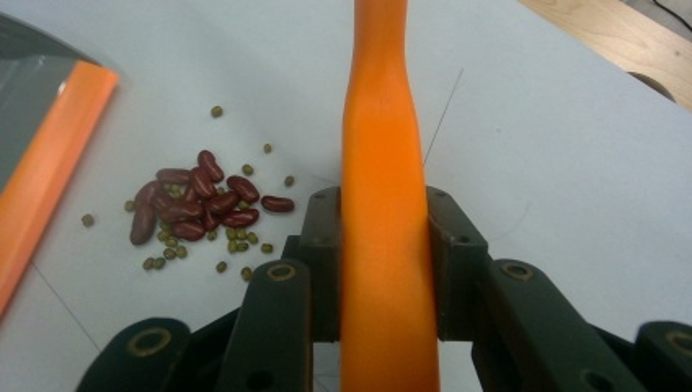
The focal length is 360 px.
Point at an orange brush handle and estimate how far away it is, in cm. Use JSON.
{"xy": [387, 293], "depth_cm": 8.0}
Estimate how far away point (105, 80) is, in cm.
16.8
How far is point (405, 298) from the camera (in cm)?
8.0
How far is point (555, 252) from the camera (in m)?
0.168
